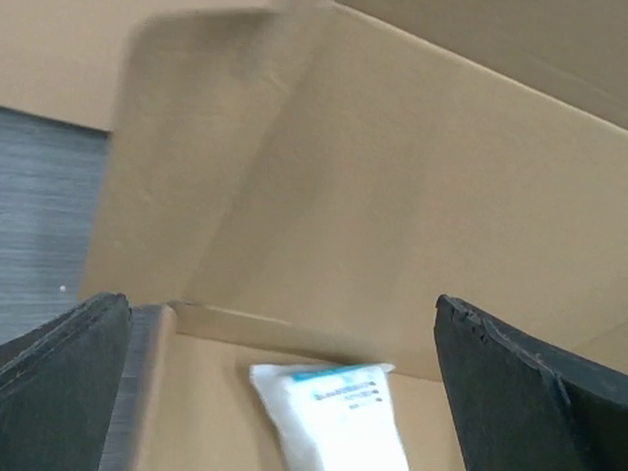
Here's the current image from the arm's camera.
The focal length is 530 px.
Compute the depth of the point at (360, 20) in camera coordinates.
roughly 15.5 centimeters

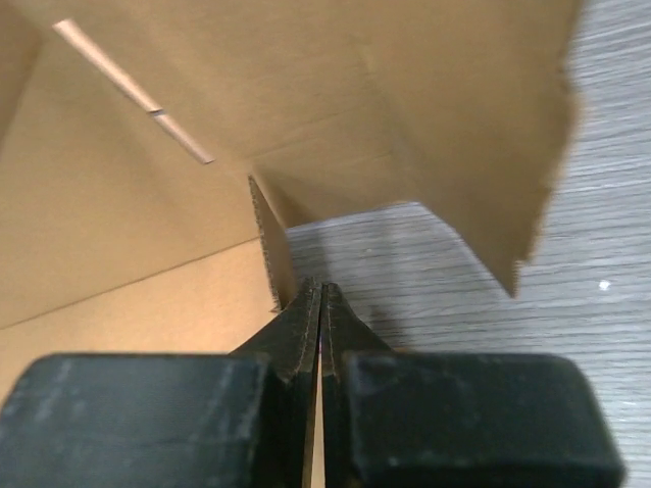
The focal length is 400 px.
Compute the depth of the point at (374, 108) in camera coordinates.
roughly 12.3 centimeters

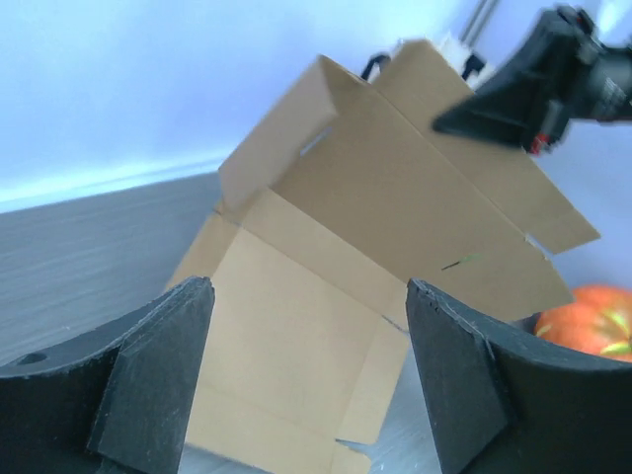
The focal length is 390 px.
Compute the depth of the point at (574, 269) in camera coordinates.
roughly 77.6 centimeters

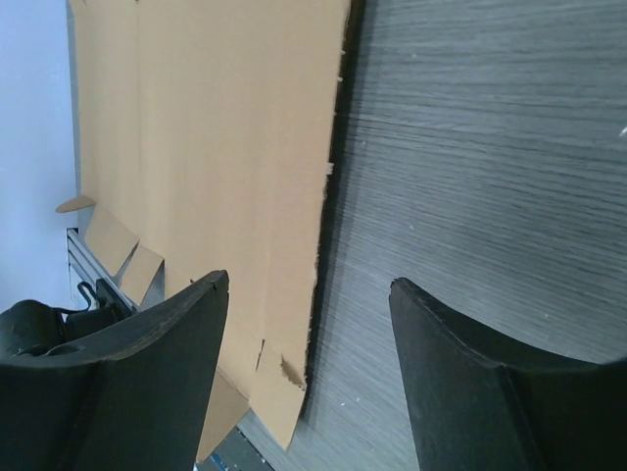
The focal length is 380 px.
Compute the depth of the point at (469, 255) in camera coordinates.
roughly 17.3 centimeters

